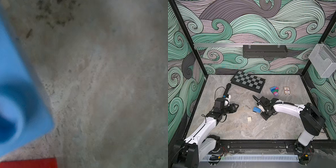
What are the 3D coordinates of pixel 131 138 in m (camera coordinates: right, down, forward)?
(0.024, 0.028, 0.109)

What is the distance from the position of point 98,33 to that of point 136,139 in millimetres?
55

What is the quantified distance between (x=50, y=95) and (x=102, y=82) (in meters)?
0.025

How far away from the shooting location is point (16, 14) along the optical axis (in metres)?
0.083

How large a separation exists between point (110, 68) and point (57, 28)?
31mm

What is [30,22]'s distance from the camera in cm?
8.5

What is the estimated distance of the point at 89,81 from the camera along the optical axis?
0.320ft

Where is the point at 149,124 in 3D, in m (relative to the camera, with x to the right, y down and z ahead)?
(0.033, 0.020, 0.109)

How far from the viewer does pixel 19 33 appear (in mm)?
85

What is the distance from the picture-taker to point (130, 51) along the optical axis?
100mm

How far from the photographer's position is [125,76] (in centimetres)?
10.1

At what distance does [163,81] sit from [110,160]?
0.151 ft

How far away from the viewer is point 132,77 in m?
0.102

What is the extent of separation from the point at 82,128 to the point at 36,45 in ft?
0.149

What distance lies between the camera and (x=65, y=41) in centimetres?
9.1

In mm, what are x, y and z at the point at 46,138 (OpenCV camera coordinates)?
(-20, 27, 98)

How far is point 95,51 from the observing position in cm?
9.5
